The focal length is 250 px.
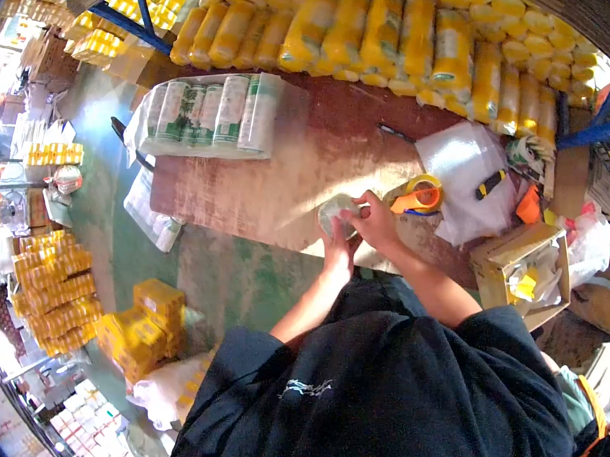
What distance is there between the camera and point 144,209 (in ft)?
4.695

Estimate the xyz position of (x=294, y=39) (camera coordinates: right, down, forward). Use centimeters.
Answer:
(-3.3, -47.8, 51.2)

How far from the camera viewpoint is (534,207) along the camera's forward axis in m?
0.605

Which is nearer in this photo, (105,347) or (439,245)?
(439,245)

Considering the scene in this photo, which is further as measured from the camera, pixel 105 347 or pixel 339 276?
pixel 105 347

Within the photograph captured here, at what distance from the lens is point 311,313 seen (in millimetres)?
473

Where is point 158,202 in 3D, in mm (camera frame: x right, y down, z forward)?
(-622, -106, 942)

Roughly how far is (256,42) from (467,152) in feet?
2.556

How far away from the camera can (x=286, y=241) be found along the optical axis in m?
0.837

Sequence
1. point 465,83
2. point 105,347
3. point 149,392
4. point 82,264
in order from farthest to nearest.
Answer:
point 82,264 → point 105,347 → point 149,392 → point 465,83

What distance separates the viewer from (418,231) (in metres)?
0.740

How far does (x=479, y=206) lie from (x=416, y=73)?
455 mm

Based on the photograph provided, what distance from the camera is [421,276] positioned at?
1.384 ft

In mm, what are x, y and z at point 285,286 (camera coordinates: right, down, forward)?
(-134, 384, 1649)

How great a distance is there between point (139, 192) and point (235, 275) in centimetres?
93.5

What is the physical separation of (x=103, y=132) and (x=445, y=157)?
290.0 centimetres

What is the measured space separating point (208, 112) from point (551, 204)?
1.275m

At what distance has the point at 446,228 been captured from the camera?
0.707 m

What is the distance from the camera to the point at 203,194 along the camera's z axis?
0.888 m

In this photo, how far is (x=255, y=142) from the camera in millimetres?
670

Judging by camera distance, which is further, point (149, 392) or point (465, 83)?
point (149, 392)

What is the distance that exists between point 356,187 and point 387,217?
28.8cm

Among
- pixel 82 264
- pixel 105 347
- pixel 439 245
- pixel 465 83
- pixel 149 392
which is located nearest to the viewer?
pixel 465 83
